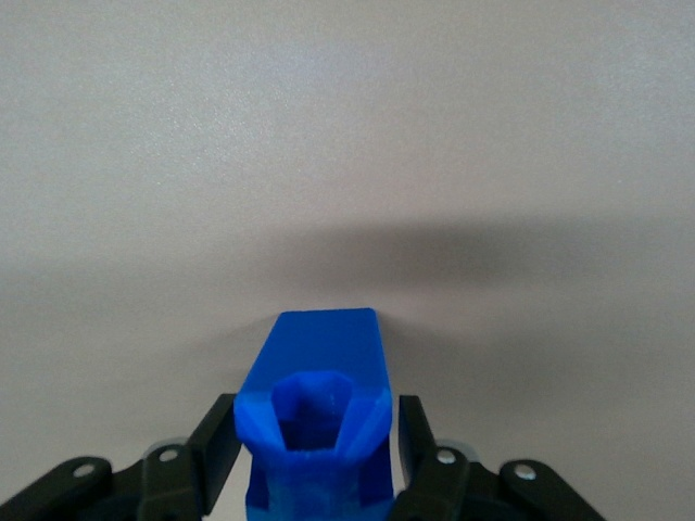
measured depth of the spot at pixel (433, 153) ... 18.5 cm
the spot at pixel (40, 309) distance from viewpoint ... 19.7 cm
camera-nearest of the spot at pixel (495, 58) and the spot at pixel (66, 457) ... the spot at pixel (495, 58)
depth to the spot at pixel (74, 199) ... 18.8 cm
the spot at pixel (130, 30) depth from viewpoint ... 17.5 cm
